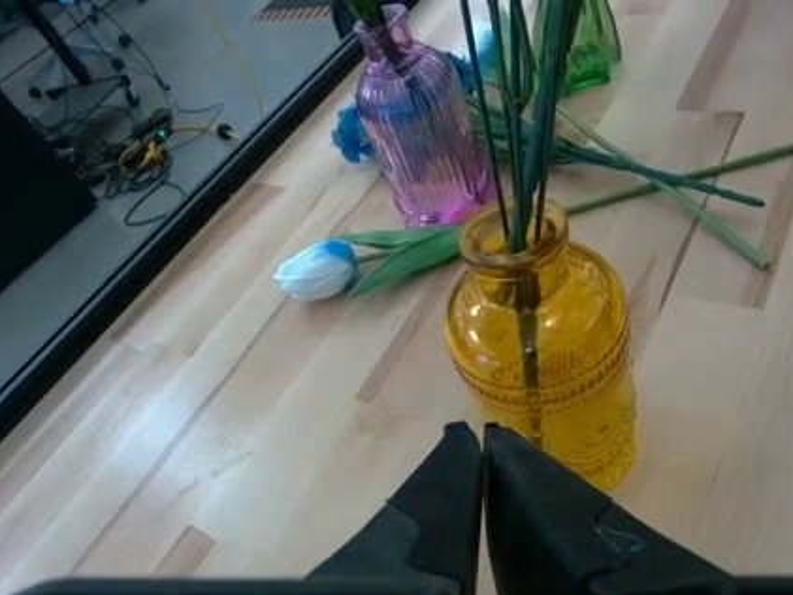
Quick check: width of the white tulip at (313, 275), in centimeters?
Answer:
roughly 3.2cm
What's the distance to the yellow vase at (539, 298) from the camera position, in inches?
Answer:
7.6in from the camera.
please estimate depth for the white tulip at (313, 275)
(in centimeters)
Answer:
The camera is 36.8cm from the white tulip at (313, 275).
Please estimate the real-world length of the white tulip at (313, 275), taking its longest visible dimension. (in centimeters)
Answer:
I'd guess 4.7cm.
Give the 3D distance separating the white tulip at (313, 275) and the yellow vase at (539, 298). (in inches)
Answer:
Straight line: 8.0in.
